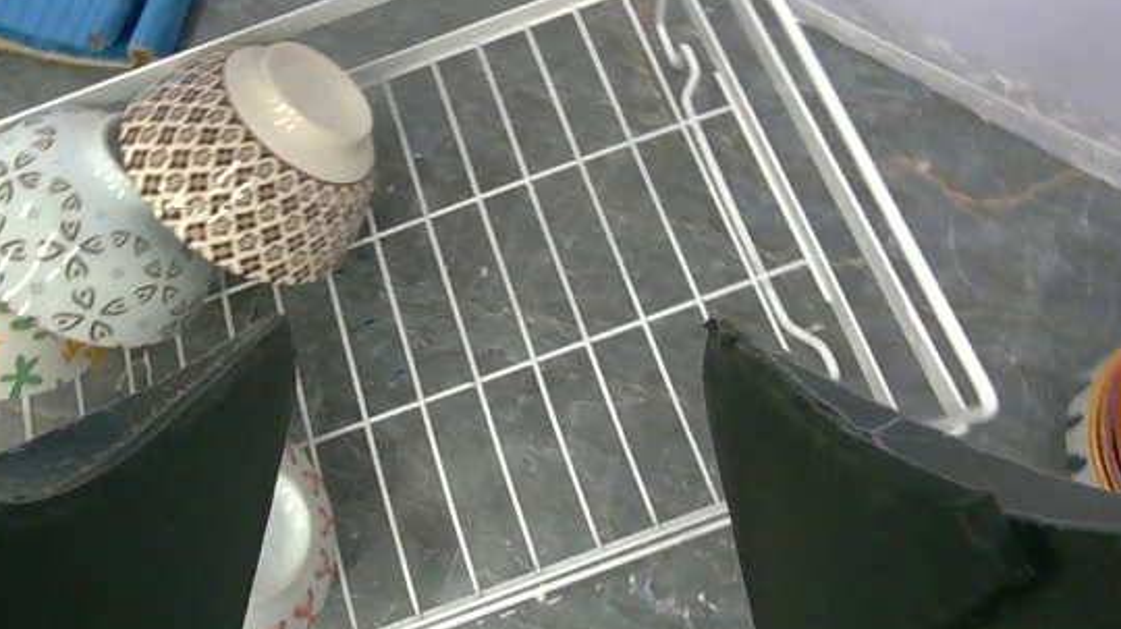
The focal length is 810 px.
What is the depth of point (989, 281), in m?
0.394
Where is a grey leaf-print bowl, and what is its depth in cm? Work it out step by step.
Pixel: (46, 219)
Opposite edges: (2, 131), (138, 345)
Apparent size = √((138 - 2)² + (345 - 131)²) = 254 px
Physical size ≈ 10.1 cm
Depth = focal length × physical size / apparent size = 810 × 10.1 / 254 = 32.2 cm
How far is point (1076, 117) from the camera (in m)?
0.393
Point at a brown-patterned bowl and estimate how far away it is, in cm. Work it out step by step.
Pixel: (245, 150)
Opposite edges: (177, 71), (350, 244)
Apparent size = √((350 - 177)² + (244 - 71)²) = 245 px
Physical size ≈ 10.0 cm
Depth = focal length × physical size / apparent size = 810 × 10.0 / 245 = 33.1 cm
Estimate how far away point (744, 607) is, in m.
0.358
